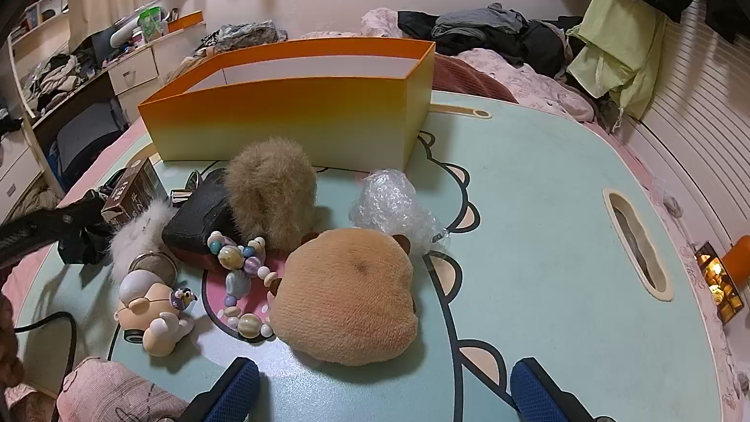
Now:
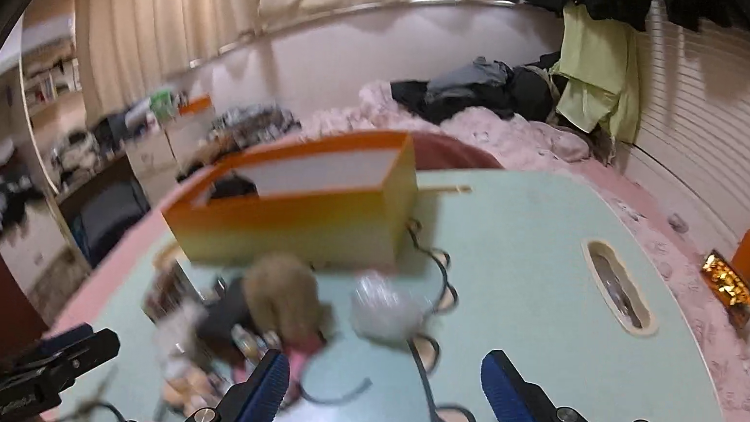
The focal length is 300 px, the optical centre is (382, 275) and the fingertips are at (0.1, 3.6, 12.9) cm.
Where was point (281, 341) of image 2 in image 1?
[267, 247]
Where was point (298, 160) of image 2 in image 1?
[300, 57]
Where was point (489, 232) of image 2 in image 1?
[509, 159]
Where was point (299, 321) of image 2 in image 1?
[294, 222]
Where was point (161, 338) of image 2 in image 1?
[121, 248]
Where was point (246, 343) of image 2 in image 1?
[225, 250]
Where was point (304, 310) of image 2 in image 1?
[300, 210]
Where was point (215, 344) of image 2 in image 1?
[185, 251]
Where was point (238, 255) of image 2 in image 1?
[221, 152]
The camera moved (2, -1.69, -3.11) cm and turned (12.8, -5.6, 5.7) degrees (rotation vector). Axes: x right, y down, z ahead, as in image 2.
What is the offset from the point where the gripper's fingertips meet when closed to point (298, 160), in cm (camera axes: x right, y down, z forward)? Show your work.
Same point in image 1: (300, 57)
Lens distortion: too large to triangulate
Depth ≈ 30.2 cm
Right of the camera ≈ -9.2 cm
Down from the camera ≈ -12.7 cm
Offset = (right, down, depth) − fingertips = (-9.2, -12.7, 30.2) − (0.1, 3.6, 12.9) = (-9.3, -16.3, 17.3) cm
Between the fingers? no
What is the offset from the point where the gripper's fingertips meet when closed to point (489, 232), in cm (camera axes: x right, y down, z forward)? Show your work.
Same point in image 1: (509, 159)
Lens distortion: too large to triangulate
Depth ≈ 23.7 cm
Right of the camera ≈ 8.9 cm
Down from the camera ≈ -3.6 cm
Offset = (right, down, depth) − fingertips = (8.9, -3.6, 23.7) − (0.1, 3.6, 12.9) = (8.8, -7.2, 10.8) cm
Between the fingers? no
